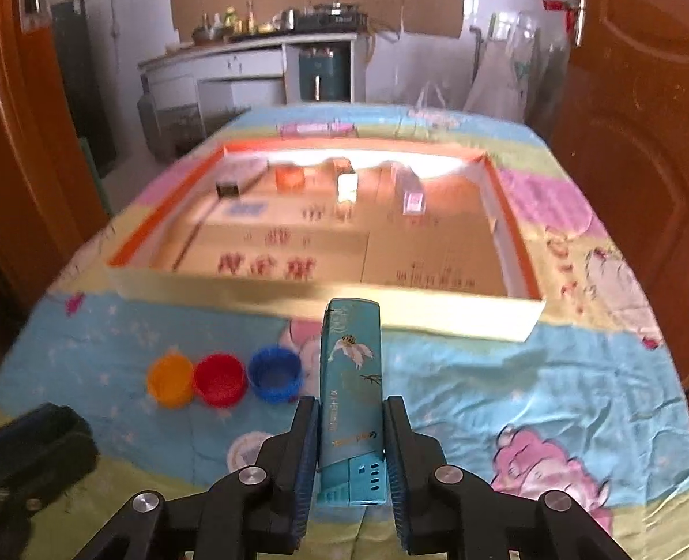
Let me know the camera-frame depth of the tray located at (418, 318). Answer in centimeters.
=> That's 20.3cm.
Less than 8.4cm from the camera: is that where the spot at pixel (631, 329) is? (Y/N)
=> N
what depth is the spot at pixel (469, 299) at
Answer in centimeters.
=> Somewhere near 18.7cm.
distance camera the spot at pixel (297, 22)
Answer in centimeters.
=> Maybe 131.2cm.
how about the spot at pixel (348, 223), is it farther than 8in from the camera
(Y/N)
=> Y
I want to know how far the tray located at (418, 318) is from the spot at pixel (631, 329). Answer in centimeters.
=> Estimated: 17.6cm.
